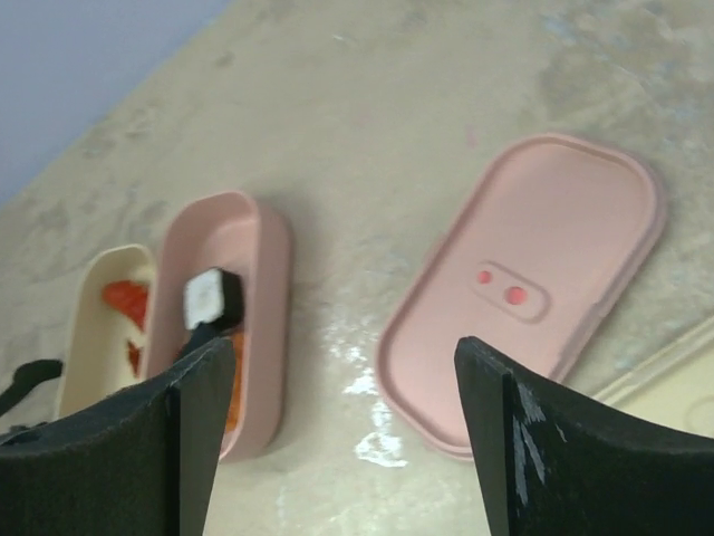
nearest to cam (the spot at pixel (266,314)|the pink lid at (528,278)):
pink lid at (528,278)
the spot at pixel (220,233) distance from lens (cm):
39.5
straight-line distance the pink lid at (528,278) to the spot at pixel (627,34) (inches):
6.1
